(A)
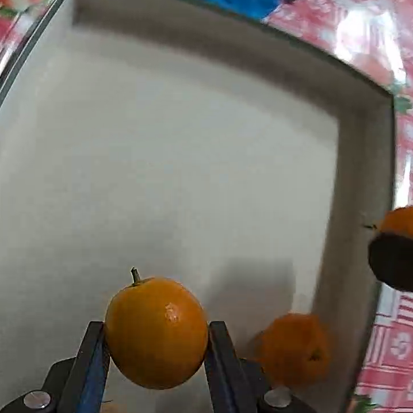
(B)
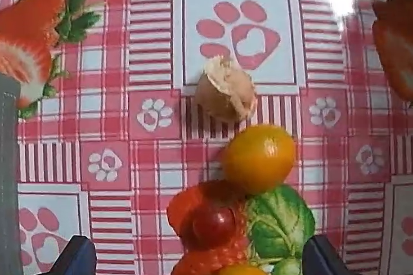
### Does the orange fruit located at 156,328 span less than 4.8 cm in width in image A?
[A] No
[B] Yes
B

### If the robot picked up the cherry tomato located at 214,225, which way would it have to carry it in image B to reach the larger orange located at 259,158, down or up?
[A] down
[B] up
B

